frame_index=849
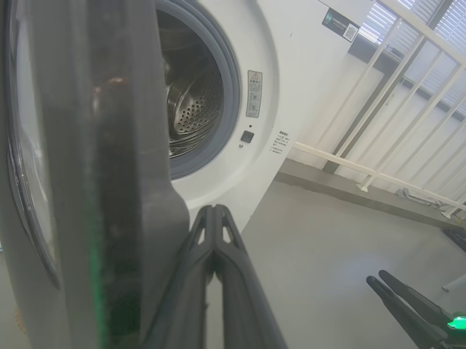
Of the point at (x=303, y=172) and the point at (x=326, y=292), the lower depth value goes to the point at (x=326, y=292).
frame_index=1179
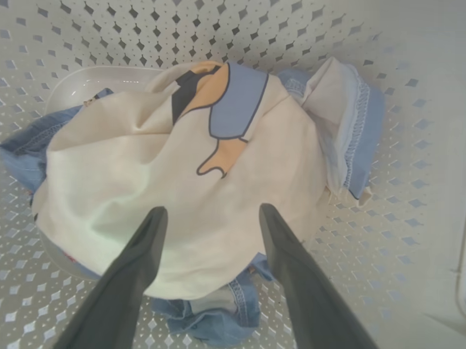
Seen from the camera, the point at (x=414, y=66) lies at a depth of 0.4ft.
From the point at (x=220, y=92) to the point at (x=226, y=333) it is 0.5ft.
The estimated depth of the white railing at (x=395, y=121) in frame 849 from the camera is 4.9ft.
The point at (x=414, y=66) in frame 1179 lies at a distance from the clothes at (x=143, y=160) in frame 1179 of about 0.5ft.
